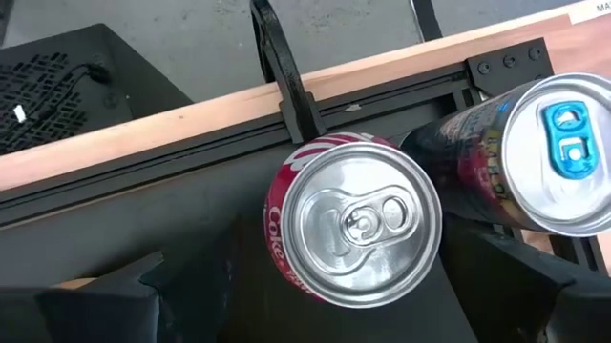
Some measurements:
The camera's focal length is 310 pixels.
Centering the tool tip on the red soda can at x=363, y=224 calls for a sideways translation of 6 millimetres to the right.
In the gripper frame, the vertical correction needed to align with the red soda can at x=363, y=224 is 7 millimetres up.
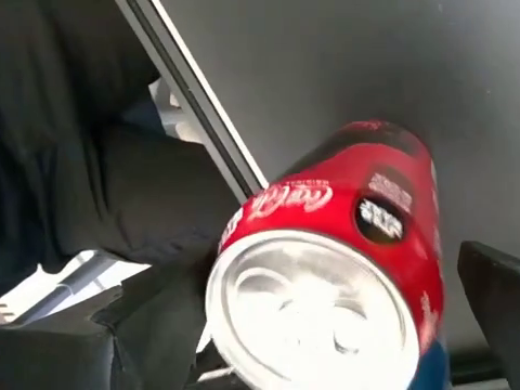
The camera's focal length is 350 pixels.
Centering the tool tip on the red soda can at x=332, y=270 calls for a sideways translation of 4 millimetres to the left.
